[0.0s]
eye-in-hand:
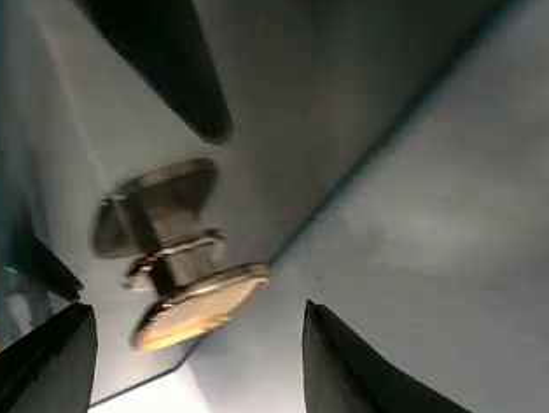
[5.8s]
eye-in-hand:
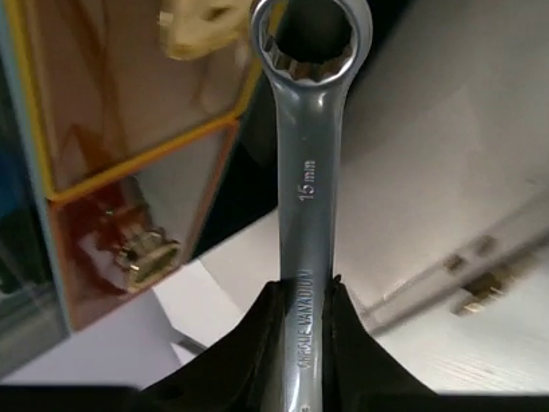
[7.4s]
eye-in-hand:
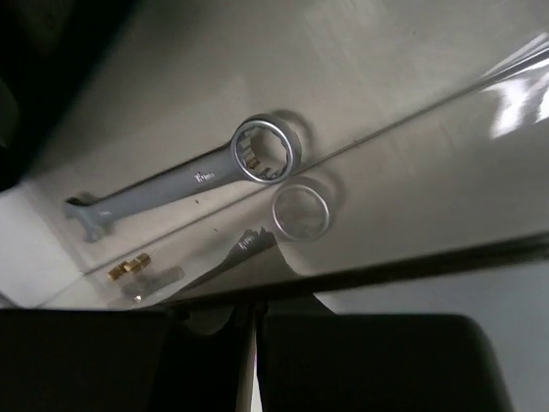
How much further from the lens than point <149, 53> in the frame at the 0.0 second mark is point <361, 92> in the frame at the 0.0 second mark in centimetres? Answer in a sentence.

Along the viewing axis, point <361, 92> in the frame at the 0.0 second mark lies beyond point <149, 53> in the frame at the 0.0 second mark by 3.5 centimetres.

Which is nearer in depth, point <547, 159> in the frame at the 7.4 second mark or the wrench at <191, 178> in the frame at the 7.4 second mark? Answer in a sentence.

Point <547, 159> in the frame at the 7.4 second mark and the wrench at <191, 178> in the frame at the 7.4 second mark differ in depth, and the closer of them is point <547, 159> in the frame at the 7.4 second mark.

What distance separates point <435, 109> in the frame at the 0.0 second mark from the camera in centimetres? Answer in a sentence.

Point <435, 109> in the frame at the 0.0 second mark has a depth from the camera of 13.2 centimetres.

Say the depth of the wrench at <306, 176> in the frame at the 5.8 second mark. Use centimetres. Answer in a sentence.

The z-distance from the camera to the wrench at <306, 176> in the frame at the 5.8 second mark is 12.3 centimetres.

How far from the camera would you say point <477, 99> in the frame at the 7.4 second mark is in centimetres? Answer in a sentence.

From where the picture was taken, point <477, 99> in the frame at the 7.4 second mark is about 9.8 centimetres away.

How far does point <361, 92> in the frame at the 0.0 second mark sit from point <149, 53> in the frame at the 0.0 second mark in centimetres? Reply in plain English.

Straight-line distance, point <149, 53> in the frame at the 0.0 second mark to point <361, 92> in the frame at the 0.0 second mark: 4.7 centimetres.

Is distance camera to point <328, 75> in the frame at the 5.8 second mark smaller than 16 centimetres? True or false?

true

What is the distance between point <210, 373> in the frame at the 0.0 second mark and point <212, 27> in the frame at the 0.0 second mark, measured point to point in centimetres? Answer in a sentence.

The estimated distance from point <212, 27> in the frame at the 0.0 second mark to point <210, 373> in the frame at the 0.0 second mark is 21.7 centimetres.

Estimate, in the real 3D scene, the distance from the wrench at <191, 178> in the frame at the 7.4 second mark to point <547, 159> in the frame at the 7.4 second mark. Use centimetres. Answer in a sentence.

A straight line from the wrench at <191, 178> in the frame at the 7.4 second mark to point <547, 159> in the frame at the 7.4 second mark would be 12.7 centimetres long.

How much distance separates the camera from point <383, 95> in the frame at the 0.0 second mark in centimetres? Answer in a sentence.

The photo places point <383, 95> in the frame at the 0.0 second mark at a depth of 12.8 centimetres.

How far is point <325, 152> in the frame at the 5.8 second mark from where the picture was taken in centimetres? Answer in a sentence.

From the lens, point <325, 152> in the frame at the 5.8 second mark is about 12.0 centimetres away.

